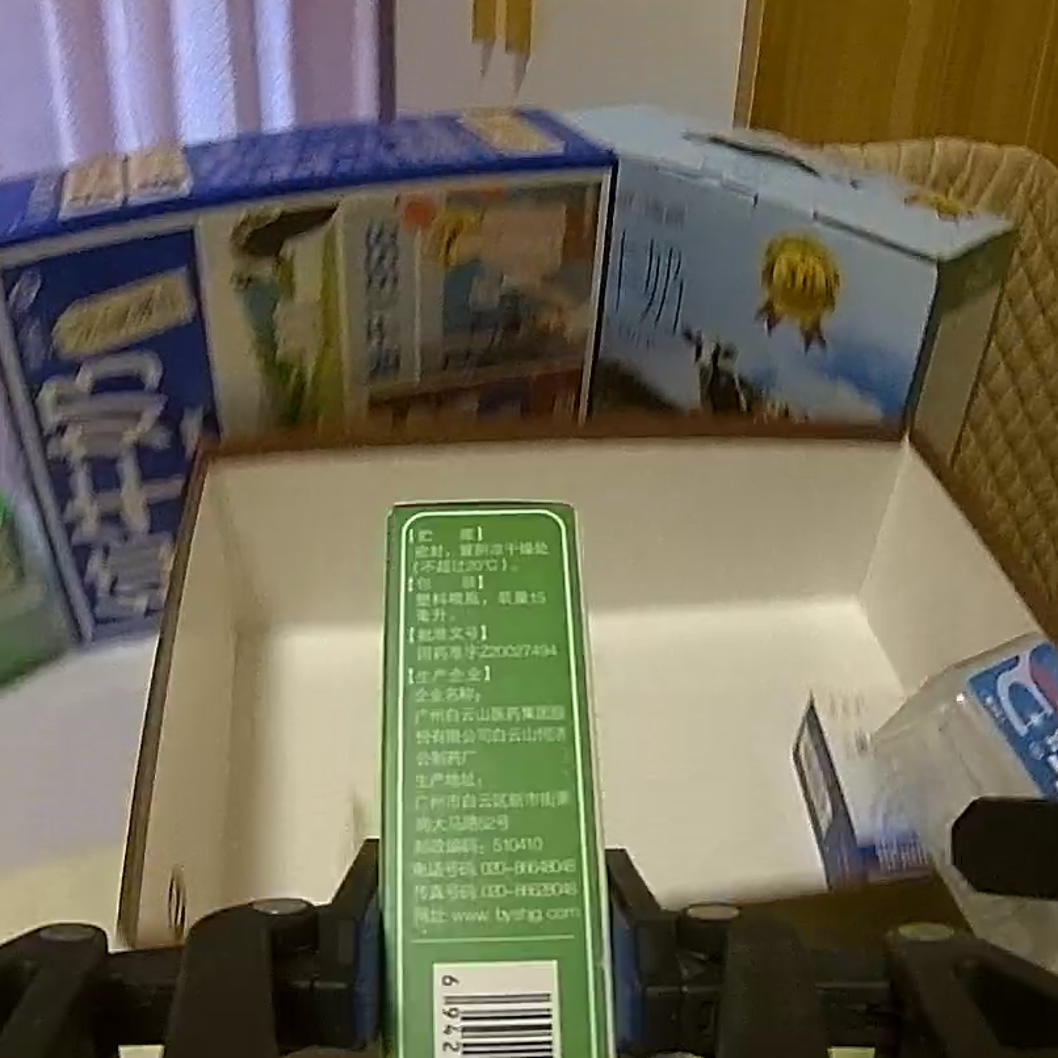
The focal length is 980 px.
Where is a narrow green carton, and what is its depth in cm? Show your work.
Position in the image: (495, 916)
Opposite edges: (382, 819), (595, 817)
Span in pixels = sqrt((595 - 382)^2 + (819 - 817)^2) = 213 px
Physical span ≈ 2.8 cm
Depth = focal length * physical span / span in pixels = 980 * 2.8 / 213 = 12.9 cm
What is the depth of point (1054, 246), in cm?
67.1
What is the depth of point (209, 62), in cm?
107.7
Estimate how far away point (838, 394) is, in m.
0.472
